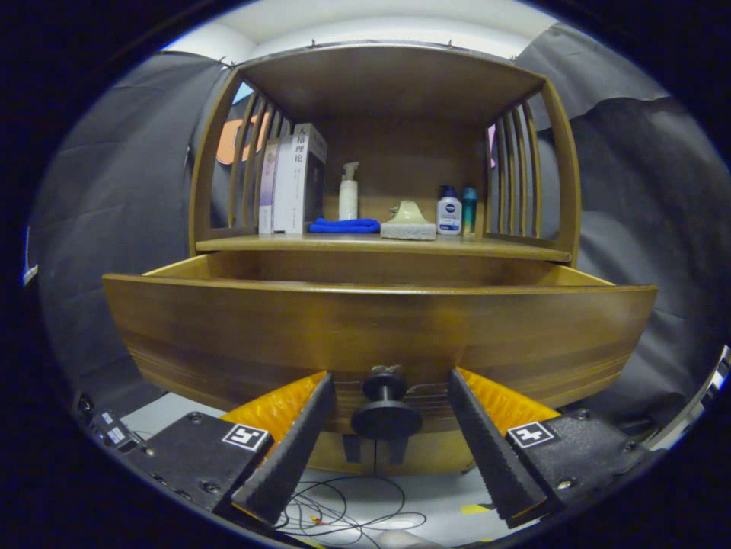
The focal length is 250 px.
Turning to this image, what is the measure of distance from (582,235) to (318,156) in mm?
943

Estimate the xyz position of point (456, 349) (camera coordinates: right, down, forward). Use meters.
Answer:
(0.055, 0.053, 0.138)

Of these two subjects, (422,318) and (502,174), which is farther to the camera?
(502,174)

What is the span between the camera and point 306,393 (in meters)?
0.119

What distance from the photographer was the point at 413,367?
0.142 meters

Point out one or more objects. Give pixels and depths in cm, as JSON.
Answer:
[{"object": "dark round knob", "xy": [385, 408], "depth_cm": 10.4}, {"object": "countertop", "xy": [384, 245], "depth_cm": 27.9}, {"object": "white pump bottle", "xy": [349, 194], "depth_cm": 55.9}, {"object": "folded blue cloth", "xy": [344, 226], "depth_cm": 47.7}, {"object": "pale green holder", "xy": [407, 221], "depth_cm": 30.7}]

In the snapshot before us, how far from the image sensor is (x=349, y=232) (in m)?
0.472

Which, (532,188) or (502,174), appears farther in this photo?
(502,174)

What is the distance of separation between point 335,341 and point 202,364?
126mm

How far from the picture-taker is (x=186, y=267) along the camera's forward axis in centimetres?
24.6

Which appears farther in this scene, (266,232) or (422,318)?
(266,232)

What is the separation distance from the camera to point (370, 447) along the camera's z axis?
36.2 cm

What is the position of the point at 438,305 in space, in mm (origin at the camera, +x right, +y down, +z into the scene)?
(40, 20, 132)

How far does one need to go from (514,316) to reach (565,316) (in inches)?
1.93

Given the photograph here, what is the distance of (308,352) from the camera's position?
5.67 inches

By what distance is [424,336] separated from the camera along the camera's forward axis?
0.449 ft

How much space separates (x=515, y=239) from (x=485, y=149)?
12.89 inches

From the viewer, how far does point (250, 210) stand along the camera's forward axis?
0.452 meters
